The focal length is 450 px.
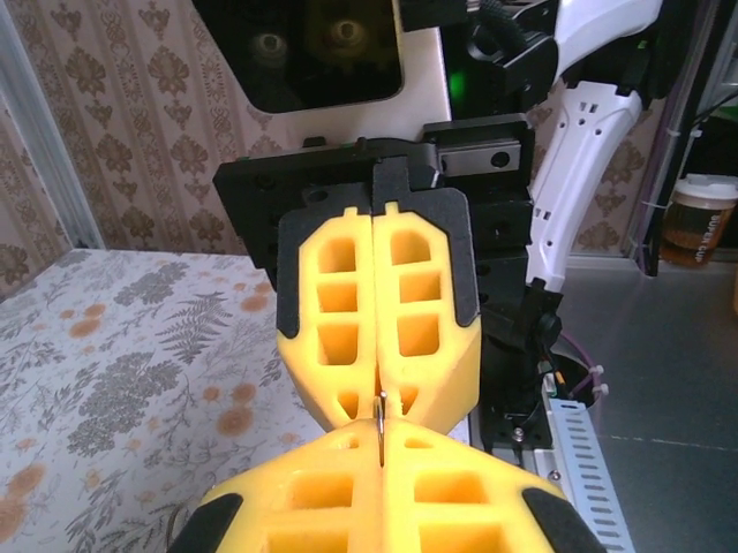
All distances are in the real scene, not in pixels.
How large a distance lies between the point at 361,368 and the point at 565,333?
541mm

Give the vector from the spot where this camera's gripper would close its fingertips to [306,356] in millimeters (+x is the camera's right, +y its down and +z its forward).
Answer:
(-18, -15, 15)

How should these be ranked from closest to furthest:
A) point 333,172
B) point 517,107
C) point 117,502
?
point 333,172 < point 517,107 < point 117,502

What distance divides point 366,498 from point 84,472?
508 mm

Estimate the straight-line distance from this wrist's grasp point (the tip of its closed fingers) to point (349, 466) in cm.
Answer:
2.3

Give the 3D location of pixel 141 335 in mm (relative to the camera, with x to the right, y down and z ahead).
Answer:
(-323, 82, 622)

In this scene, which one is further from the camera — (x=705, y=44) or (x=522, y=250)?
(x=705, y=44)

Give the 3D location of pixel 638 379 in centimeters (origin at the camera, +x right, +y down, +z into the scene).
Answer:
(31.8, 12.3, 53.4)

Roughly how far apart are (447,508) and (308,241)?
80 mm

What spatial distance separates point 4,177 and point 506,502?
93.7 cm

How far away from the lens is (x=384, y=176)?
0.129 meters

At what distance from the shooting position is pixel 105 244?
0.908 meters

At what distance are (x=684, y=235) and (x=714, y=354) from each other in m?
0.221

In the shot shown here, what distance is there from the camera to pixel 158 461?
0.456 m

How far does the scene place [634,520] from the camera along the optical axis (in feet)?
1.302

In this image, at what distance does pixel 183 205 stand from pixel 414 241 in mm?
807

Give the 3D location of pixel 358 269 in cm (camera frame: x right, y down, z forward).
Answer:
(-0.4, -0.2, 11.7)

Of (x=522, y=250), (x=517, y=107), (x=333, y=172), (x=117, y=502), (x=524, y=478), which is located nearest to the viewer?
(x=524, y=478)

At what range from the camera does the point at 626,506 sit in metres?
0.407

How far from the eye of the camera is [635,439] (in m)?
0.464

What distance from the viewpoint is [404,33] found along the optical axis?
0.113m

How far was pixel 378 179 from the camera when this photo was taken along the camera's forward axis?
129 millimetres

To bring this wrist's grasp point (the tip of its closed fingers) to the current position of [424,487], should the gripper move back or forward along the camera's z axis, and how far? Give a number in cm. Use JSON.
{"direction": "back", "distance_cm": 2.1}

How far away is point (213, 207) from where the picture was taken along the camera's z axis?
0.826m

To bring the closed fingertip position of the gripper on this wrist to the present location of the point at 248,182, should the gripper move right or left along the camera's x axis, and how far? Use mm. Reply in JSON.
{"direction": "left", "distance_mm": 41}

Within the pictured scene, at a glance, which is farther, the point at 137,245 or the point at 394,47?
the point at 137,245
